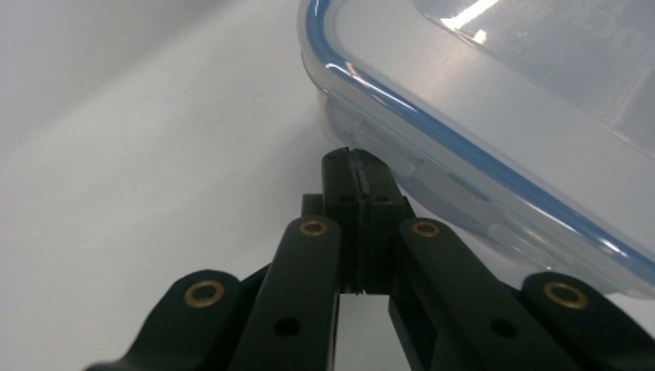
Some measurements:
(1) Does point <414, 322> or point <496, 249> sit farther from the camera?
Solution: point <496, 249>
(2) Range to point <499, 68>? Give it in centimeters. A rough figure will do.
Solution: 15
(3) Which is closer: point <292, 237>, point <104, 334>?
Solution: point <292, 237>
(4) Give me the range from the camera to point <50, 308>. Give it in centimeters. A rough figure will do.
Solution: 13
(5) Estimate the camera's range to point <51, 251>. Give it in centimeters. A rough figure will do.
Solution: 13
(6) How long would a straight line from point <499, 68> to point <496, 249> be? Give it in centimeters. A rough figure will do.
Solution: 8
